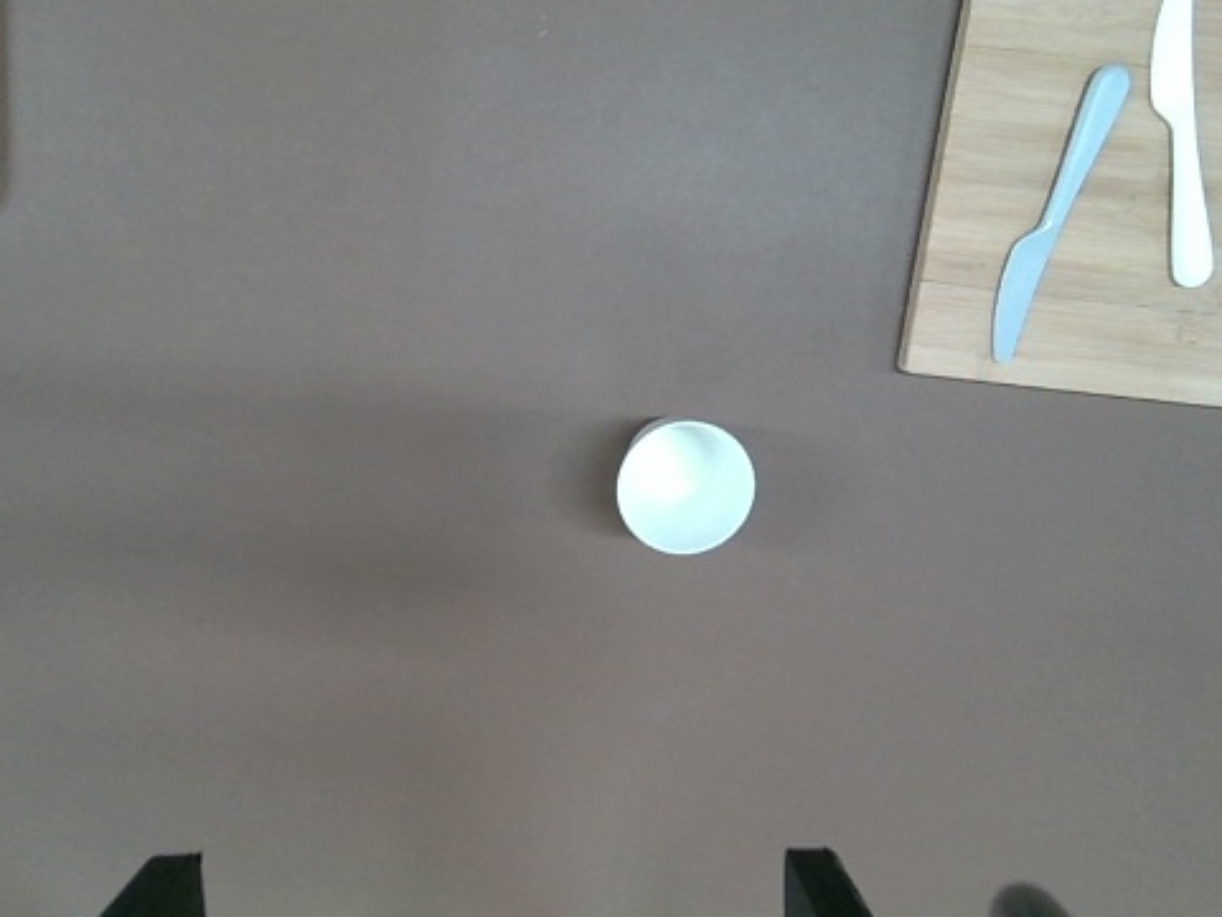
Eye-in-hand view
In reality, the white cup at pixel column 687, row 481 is 7.8 centimeters wide.
